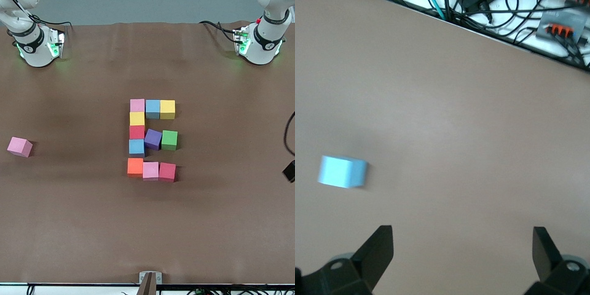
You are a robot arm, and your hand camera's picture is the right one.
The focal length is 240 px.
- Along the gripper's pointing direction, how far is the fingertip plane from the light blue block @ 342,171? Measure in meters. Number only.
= 0.344
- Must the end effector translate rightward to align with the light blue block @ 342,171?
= nope
